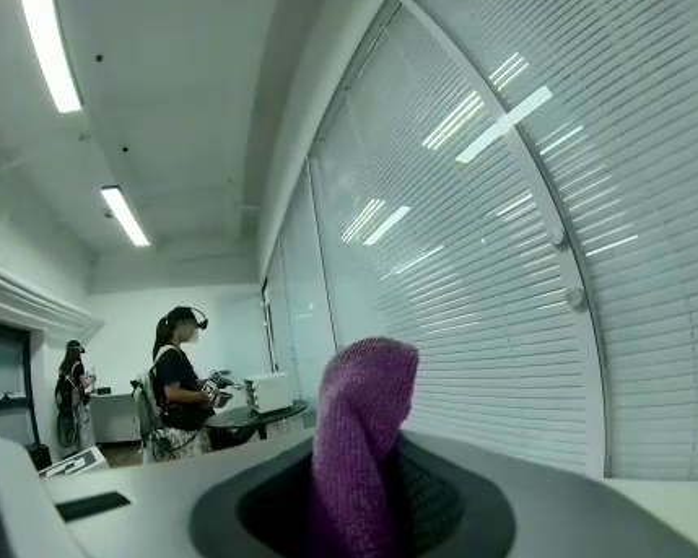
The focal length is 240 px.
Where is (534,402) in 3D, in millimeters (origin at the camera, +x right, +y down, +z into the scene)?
(372, 240, 382)

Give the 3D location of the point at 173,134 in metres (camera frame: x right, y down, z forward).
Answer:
(-1.928, -1.638, 2.222)

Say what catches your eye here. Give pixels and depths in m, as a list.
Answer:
- cloth [360,453]: 0.065 m

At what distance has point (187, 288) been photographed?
387.8 centimetres

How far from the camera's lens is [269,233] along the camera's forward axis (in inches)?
121.65

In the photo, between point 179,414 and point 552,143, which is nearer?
point 552,143

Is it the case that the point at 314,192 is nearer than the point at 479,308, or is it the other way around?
the point at 479,308

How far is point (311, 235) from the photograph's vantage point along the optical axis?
1.611m

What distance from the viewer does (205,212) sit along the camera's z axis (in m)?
3.656

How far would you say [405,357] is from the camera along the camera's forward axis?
3.63 inches

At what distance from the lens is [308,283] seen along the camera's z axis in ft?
5.553

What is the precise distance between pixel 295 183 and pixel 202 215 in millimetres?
2658

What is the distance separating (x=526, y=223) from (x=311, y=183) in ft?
4.714

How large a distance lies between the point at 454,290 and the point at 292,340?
198.9cm

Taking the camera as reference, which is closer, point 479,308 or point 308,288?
point 479,308

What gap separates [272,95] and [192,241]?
3.122 metres

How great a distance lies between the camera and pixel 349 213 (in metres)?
1.138

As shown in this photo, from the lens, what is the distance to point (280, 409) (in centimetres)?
165.6
